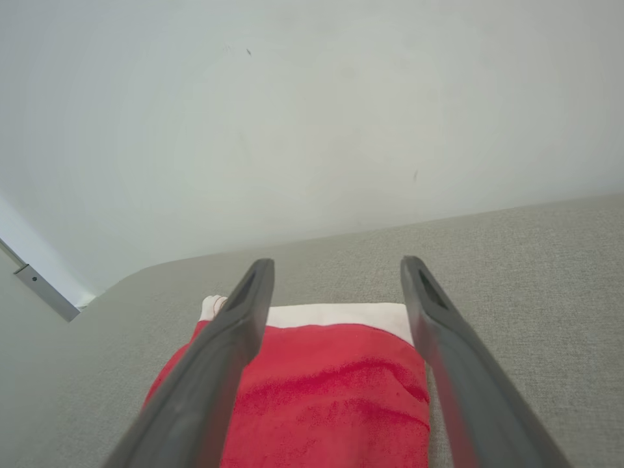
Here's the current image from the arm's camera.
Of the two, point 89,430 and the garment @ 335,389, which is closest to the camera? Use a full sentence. Between the garment @ 335,389 and point 89,430, the nearer to the camera turns out to be the garment @ 335,389.
